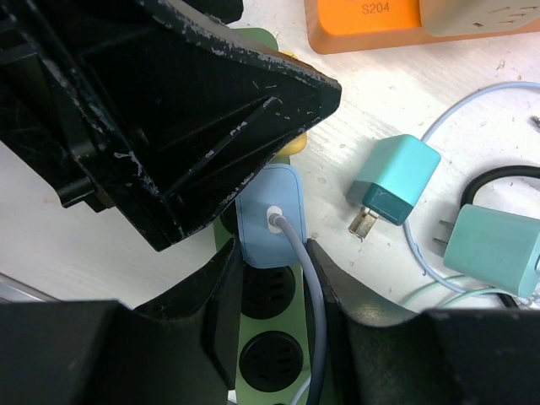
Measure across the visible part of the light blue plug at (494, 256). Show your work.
True size ≈ 4.0 cm
Edges: (486, 282), (509, 213)
Apparent size = sqrt((509 - 486)^2 + (282 - 213)^2) = 73 px
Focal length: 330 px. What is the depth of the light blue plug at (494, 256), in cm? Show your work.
Depth = focal length * true size / apparent size = 330 * 4.0 / 73 = 18.1 cm
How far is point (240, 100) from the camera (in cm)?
9.6
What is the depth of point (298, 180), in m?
0.132
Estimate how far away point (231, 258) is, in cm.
11.3
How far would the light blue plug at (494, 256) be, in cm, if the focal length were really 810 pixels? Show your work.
Depth = focal length * true size / apparent size = 810 * 4.0 / 73 = 44.4 cm
